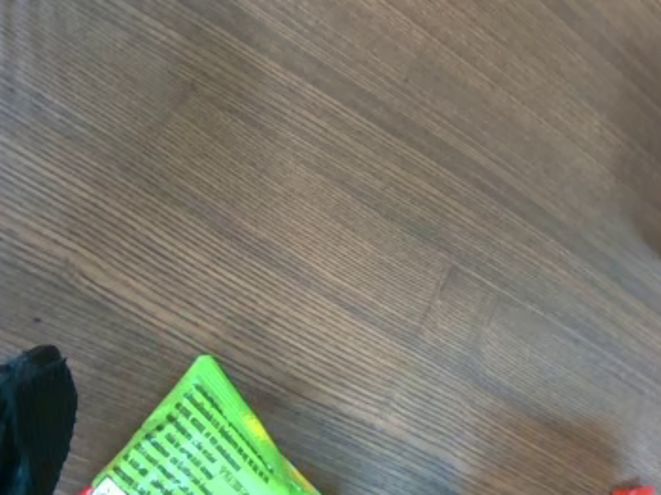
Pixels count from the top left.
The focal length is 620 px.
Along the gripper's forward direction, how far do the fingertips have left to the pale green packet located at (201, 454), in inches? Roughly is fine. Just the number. 3
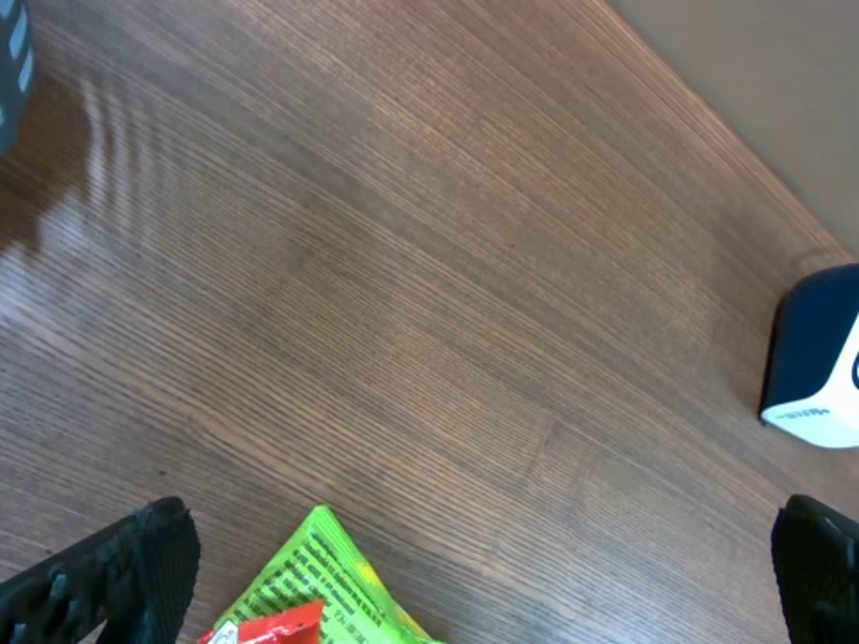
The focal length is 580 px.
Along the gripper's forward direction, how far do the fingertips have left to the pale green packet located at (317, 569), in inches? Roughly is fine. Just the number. 4
